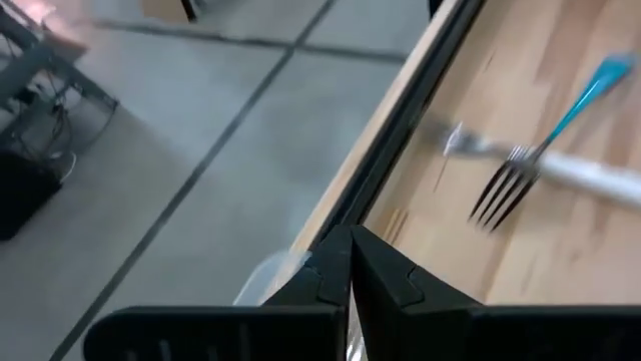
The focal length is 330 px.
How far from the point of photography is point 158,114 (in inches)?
86.02

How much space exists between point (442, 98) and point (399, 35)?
5.281 feet

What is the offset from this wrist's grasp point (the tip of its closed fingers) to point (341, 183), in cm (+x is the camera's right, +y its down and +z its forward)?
(0.5, -1.9, 15.2)

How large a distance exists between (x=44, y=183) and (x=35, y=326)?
984 mm

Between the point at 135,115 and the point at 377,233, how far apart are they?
2.526 m

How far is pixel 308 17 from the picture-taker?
6.939 feet

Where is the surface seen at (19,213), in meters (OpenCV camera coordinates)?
(-1.982, 0.196, 2.100)

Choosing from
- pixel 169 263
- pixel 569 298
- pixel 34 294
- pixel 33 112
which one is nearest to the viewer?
pixel 569 298

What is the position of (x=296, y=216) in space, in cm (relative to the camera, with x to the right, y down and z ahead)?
(-10.7, 13.7, 135.6)

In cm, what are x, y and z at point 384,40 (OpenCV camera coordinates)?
(32.8, -75.8, 172.1)

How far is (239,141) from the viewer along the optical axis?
1734 millimetres

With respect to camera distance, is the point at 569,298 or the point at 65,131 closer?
the point at 569,298

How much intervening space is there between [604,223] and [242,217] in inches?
54.40

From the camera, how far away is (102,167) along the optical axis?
83.15 inches

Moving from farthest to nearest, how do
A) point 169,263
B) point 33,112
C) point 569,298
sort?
1. point 33,112
2. point 169,263
3. point 569,298

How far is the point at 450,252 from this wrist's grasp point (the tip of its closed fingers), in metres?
0.134

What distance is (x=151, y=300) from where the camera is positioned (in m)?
1.416

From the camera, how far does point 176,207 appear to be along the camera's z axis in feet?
5.448

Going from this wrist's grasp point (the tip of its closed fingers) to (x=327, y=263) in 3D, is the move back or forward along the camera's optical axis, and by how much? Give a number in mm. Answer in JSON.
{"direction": "back", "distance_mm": 35}

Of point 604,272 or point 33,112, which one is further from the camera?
point 33,112

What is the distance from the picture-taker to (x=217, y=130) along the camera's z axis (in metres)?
1.855

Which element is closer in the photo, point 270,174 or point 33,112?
point 270,174

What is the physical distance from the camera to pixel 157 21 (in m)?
3.057

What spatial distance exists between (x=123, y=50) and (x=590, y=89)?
3616mm

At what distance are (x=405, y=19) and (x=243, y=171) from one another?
3.904 feet

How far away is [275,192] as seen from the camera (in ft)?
4.809

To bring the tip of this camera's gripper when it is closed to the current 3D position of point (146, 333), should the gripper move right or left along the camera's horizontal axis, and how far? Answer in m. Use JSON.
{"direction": "left", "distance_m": 0.029}
